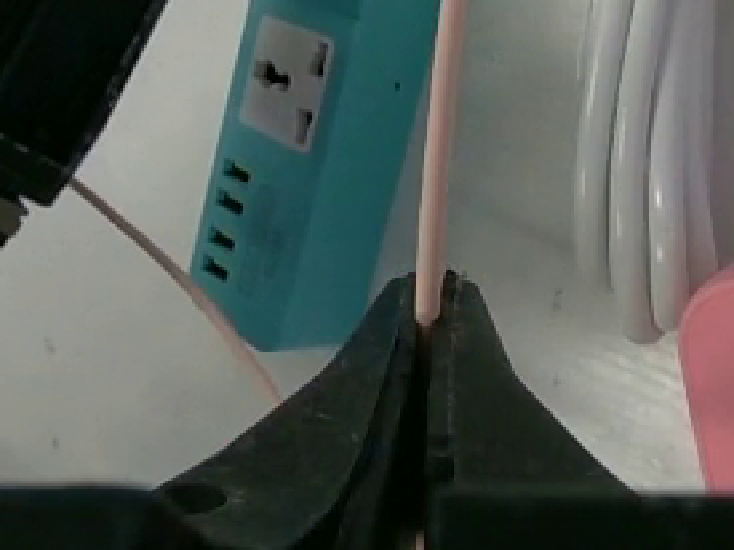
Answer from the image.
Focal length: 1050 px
Pixel <326, 86> is how far from the camera?
Options: 29.1 cm | 4.1 cm | 7.9 cm | 15.2 cm
29.1 cm
From this vantage point, how far off is pixel <148, 407>?
Options: 22.0 cm | 78.0 cm | 41.4 cm | 146.8 cm
41.4 cm
Based on this photo, what's the distance between the strip at <316, 76> and pixel <148, 407>?
Options: 8.8 cm | 17.3 cm
17.3 cm
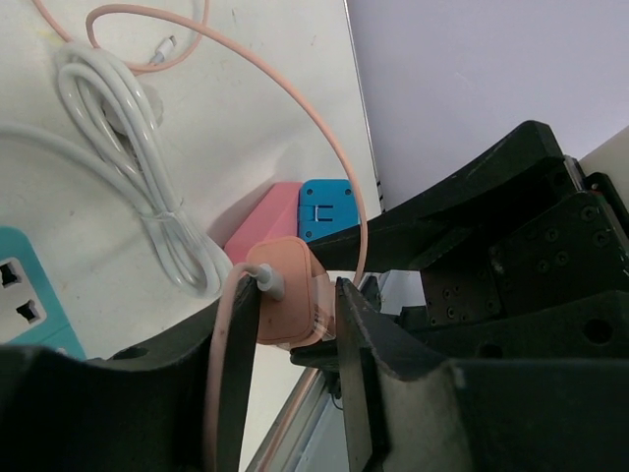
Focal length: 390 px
Pixel <455, 142> is how far from the camera?
Options: 30.8 cm | 64.9 cm | 137.0 cm | 14.6 cm
64.9 cm
From this vantage point, how far off is pixel <542, 244>?
Options: 14.8 cm | 21.5 cm
14.8 cm
Based on this photo, what's the distance between pixel <627, 252> and pixel <204, 254>?
Options: 37.9 cm | 12.7 cm | 22.0 cm | 7.4 cm
22.0 cm
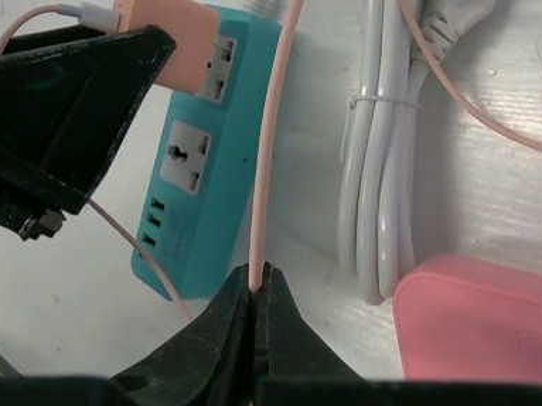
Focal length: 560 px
Pixel <324, 116> is how far from the camera?
Options: 27.9 cm | 19.6 cm | 13.8 cm
27.9 cm
From this vantage point, how far off is pixel <246, 109>?
Options: 82.0 cm | 27.9 cm | 140.6 cm | 47.9 cm
27.9 cm
Based on this photo, what's the distance between the plug at <160, 10> and pixel <201, 9>?
2.0 cm.
